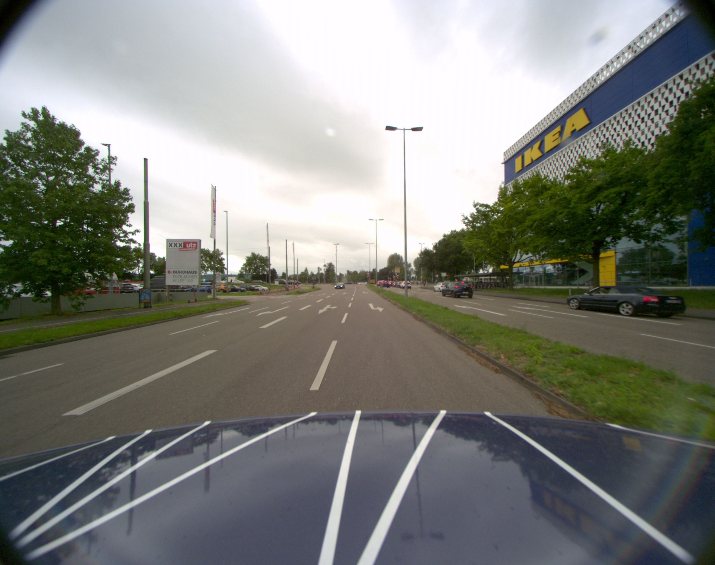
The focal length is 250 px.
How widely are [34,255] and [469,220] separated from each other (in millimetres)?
39404

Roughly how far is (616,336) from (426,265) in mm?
50655

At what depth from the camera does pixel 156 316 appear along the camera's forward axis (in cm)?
1319

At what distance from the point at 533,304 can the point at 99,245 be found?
25.6 metres

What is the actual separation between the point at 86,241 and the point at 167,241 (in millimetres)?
9628

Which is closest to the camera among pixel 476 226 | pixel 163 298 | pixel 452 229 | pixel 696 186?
pixel 696 186

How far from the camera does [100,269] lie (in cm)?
1368

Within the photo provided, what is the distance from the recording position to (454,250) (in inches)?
2057

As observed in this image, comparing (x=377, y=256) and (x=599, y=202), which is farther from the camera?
(x=377, y=256)

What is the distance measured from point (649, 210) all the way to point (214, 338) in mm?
23882

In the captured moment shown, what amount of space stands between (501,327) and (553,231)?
1827 cm

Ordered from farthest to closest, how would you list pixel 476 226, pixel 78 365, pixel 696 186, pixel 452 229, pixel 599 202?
pixel 452 229 → pixel 476 226 → pixel 599 202 → pixel 696 186 → pixel 78 365

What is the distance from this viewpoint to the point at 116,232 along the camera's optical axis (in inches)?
601

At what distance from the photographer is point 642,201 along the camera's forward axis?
15622mm

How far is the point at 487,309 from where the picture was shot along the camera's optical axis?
47.0ft

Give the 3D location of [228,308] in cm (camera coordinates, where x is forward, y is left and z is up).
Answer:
(1773, 920, -164)

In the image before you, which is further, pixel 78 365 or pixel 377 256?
pixel 377 256

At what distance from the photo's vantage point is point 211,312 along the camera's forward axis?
1546 centimetres

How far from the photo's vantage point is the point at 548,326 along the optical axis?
344 inches

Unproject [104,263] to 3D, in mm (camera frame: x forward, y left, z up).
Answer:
(12570, 12729, 1086)

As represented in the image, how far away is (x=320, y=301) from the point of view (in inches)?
889

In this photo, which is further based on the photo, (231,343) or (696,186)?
(696,186)

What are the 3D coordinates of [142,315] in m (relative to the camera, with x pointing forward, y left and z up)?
(12.47, 10.74, -1.51)
